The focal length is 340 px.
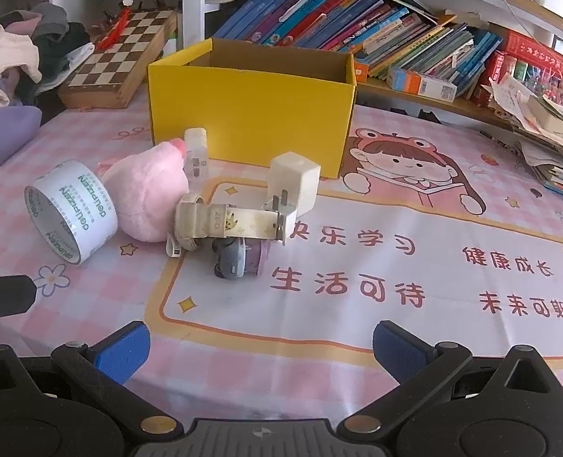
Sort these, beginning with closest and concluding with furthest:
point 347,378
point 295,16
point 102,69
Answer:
point 347,378 → point 102,69 → point 295,16

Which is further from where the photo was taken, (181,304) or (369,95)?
(369,95)

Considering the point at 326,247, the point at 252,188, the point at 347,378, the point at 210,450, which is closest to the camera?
the point at 210,450

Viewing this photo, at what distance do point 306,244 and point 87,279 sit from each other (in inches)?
7.82

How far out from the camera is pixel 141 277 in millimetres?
269

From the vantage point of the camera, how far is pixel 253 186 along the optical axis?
0.386 meters

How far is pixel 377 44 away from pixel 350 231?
52.4 centimetres

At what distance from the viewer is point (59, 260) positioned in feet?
0.886

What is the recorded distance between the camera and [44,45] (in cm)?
50.4

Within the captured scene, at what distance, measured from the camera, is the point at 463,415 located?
5.1 centimetres

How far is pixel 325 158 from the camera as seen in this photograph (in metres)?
0.399

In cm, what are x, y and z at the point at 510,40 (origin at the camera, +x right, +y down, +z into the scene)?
(53.9, -44.0, 58.9)

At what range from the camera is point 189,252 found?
29.7 centimetres

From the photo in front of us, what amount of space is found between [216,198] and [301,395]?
22.1 centimetres

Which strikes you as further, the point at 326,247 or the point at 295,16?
the point at 295,16

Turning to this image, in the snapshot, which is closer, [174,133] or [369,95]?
[174,133]

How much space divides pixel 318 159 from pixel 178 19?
20.85 inches

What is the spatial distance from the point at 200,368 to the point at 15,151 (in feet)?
1.511

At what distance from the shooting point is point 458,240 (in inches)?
13.82

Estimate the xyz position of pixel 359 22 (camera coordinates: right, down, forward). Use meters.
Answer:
(0.170, -0.431, 0.624)

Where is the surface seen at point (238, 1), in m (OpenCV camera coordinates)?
(-0.087, -0.504, 0.645)

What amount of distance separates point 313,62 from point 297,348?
1.433 ft

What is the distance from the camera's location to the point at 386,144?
20.47 inches
